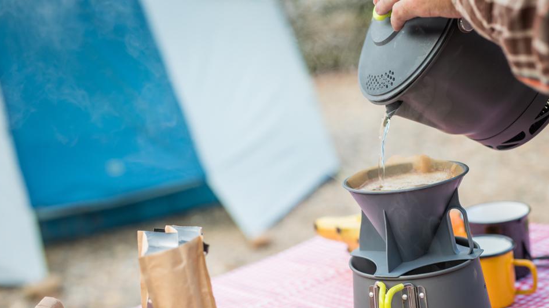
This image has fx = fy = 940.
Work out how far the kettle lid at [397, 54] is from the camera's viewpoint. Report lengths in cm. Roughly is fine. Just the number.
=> 89
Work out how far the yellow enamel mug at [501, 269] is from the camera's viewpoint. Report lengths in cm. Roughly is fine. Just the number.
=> 107
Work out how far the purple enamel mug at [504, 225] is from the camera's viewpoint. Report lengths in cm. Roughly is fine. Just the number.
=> 115
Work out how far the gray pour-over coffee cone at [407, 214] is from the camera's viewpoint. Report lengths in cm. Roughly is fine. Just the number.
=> 90
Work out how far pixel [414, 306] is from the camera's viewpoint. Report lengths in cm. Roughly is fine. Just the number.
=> 89
